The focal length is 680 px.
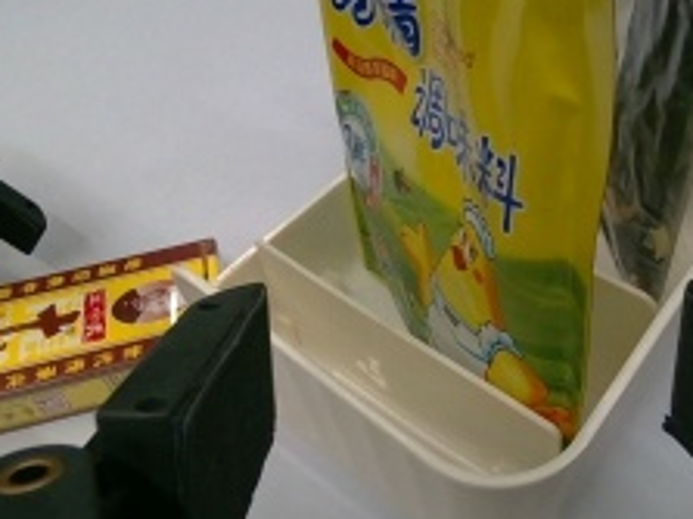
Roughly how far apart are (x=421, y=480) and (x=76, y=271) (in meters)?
0.197

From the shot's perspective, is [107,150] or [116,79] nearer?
[107,150]

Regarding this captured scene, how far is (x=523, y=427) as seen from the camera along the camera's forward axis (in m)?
0.186

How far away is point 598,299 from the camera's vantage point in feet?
0.700

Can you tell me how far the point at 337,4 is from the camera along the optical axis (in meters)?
0.207

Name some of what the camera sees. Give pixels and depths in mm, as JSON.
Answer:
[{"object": "upright yellow pouch", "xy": [473, 141], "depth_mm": 151}]

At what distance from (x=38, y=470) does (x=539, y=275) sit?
10.9 centimetres

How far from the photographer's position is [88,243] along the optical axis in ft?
1.140

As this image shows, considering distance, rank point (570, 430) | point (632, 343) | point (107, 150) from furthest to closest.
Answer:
point (107, 150) → point (632, 343) → point (570, 430)

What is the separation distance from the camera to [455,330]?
0.201 meters

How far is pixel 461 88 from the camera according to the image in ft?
0.489

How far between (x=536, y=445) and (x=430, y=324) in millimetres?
54

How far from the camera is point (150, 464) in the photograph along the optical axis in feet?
0.226

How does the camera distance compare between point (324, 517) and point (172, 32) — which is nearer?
point (324, 517)

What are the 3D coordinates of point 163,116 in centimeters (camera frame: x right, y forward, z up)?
(-10.7, 41.5, 8.4)

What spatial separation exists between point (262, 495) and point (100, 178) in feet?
0.701

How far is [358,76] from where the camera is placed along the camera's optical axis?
0.213 meters

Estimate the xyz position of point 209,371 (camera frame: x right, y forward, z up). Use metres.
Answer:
(-0.015, 0.077, -0.013)
